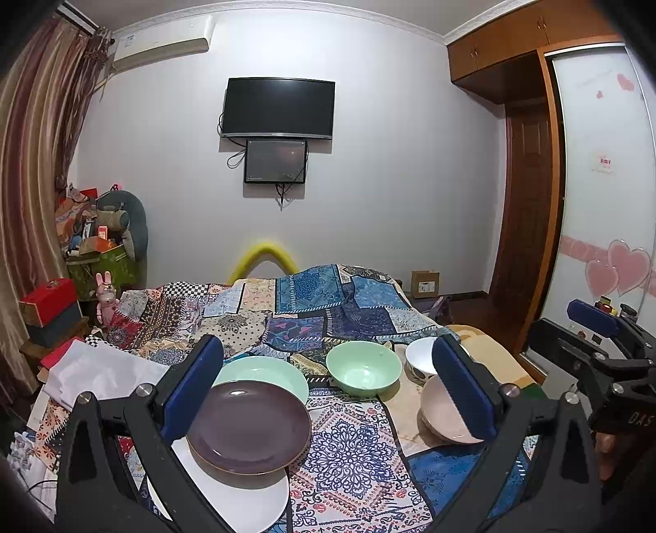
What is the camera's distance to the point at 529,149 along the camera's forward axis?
5.059ft

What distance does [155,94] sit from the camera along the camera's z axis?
1.199 m

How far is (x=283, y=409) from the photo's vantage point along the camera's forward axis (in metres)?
0.364

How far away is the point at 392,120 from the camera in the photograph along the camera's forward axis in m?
1.637

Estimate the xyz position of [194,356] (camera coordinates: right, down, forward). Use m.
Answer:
(-0.055, 0.037, 0.087)

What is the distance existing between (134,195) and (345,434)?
73.30 inches

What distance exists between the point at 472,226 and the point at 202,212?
7.380ft

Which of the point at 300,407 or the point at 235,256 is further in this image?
the point at 235,256

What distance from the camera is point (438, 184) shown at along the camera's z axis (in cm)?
186.1

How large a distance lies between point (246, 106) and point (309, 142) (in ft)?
1.669

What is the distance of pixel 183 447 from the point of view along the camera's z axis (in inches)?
10.20

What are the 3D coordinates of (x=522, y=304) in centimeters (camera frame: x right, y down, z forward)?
(172.7, 35.2, 174.7)

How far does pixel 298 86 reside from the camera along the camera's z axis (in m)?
1.380

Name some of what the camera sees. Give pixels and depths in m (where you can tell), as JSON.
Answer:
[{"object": "purple plate", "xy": [248, 427], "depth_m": 0.326}, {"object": "white plate", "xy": [246, 504]}, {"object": "bed", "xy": [345, 312], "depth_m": 0.786}, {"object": "patchwork quilt", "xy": [353, 443], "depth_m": 0.316}, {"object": "green plate", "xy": [267, 373], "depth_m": 0.475}]

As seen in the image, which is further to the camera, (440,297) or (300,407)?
(440,297)

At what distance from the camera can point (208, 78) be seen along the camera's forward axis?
1272 millimetres

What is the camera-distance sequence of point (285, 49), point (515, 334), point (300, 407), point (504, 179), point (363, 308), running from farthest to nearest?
point (504, 179) → point (515, 334) → point (285, 49) → point (363, 308) → point (300, 407)

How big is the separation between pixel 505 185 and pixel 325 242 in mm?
1861
